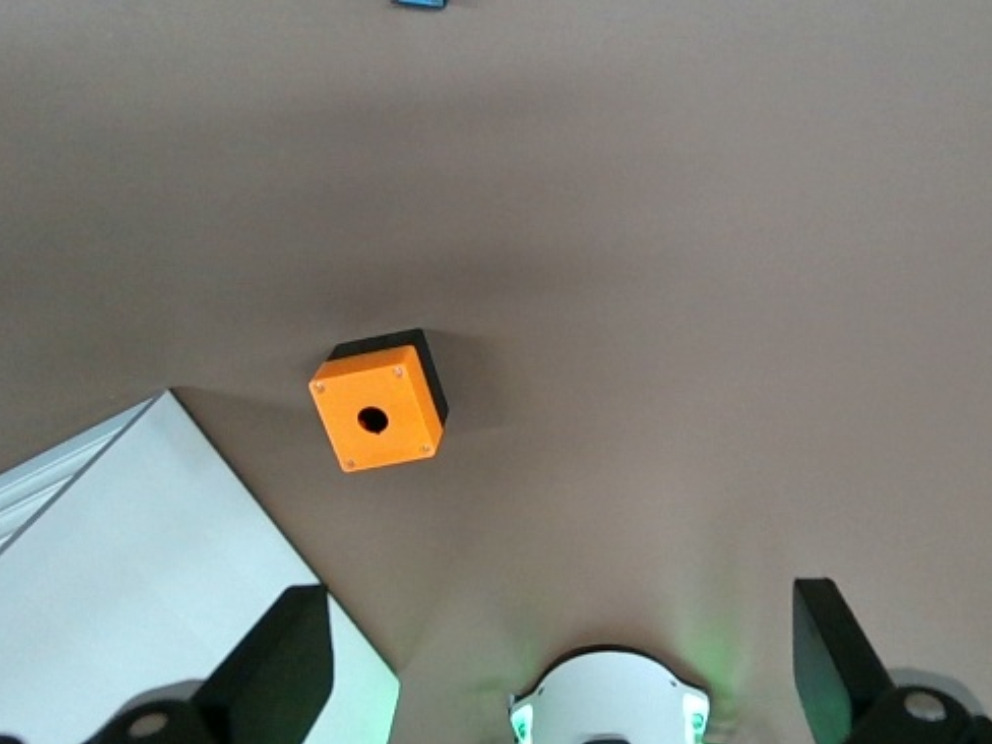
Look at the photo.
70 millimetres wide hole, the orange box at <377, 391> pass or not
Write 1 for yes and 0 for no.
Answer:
0
